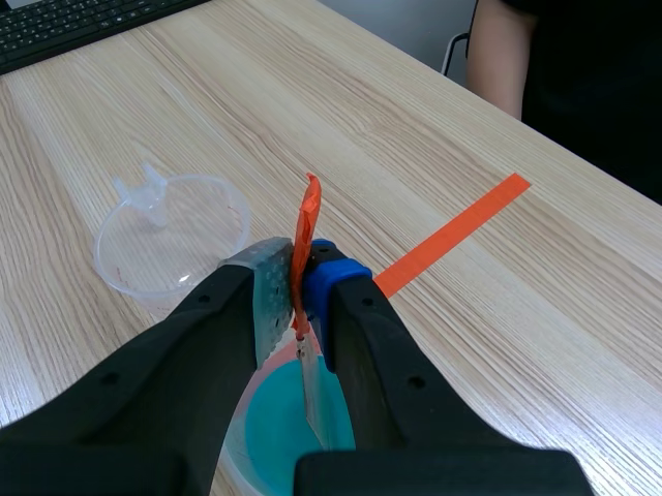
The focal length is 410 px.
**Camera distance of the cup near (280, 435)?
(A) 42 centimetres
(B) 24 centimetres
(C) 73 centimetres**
(B)

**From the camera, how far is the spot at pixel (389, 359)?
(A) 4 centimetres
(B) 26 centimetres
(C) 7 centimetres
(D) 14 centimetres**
(C)

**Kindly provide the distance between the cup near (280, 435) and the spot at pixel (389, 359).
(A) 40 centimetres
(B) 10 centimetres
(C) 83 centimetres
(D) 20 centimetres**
(D)

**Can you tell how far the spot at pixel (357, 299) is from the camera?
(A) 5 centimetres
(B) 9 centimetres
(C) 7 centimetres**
(B)

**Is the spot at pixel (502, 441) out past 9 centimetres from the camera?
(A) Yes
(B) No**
(B)

